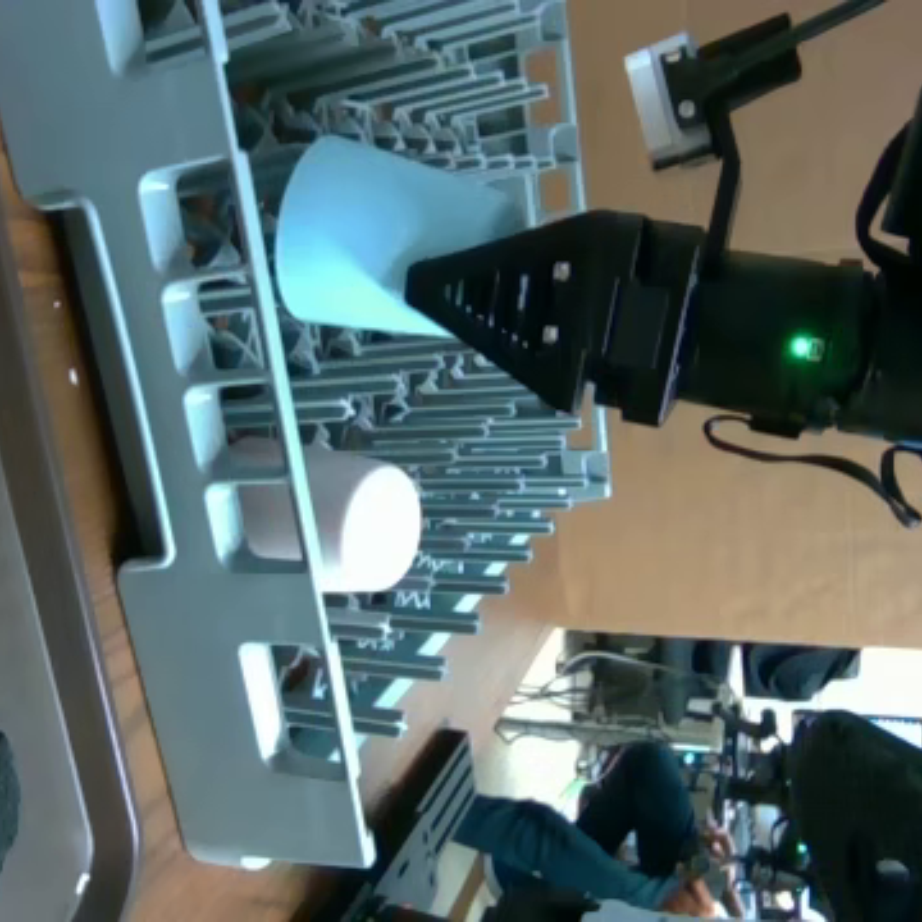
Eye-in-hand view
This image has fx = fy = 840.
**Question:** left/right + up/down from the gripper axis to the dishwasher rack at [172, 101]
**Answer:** left by 77 millimetres, then up by 58 millimetres

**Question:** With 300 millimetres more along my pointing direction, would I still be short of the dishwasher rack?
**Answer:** no

